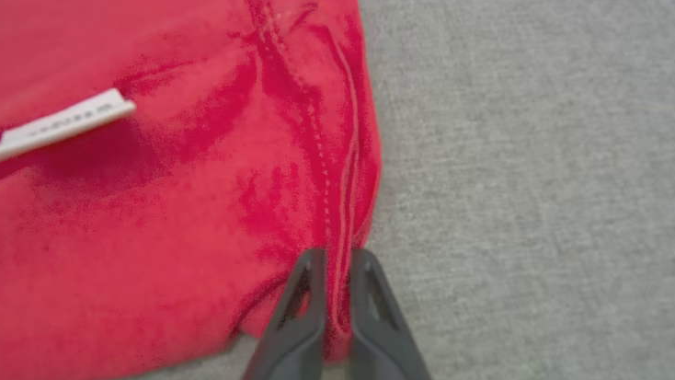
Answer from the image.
### Let me know the depth of point (164, 260).
about 9.8 centimeters

### what depth is point (362, 82) at
about 12.2 centimeters

### How far away from the viewer does point (332, 18) sit?
about 13.5 centimeters

